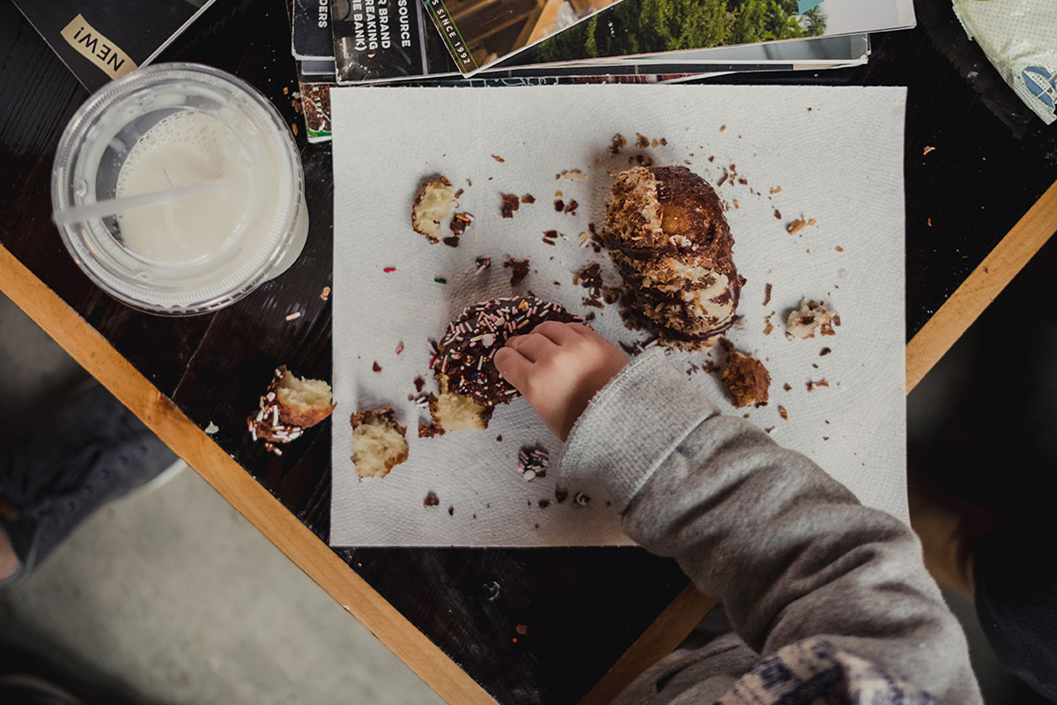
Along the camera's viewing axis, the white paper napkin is 406 millimeters out.
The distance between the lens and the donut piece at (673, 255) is 367 millimeters.
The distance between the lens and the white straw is 315 millimeters.
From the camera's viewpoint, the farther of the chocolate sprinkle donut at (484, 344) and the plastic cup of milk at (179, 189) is the chocolate sprinkle donut.
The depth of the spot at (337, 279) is 401 millimeters.
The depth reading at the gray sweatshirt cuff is 354 millimeters.
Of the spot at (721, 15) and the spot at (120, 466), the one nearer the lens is the spot at (721, 15).
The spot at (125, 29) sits 387 millimeters from the camera.
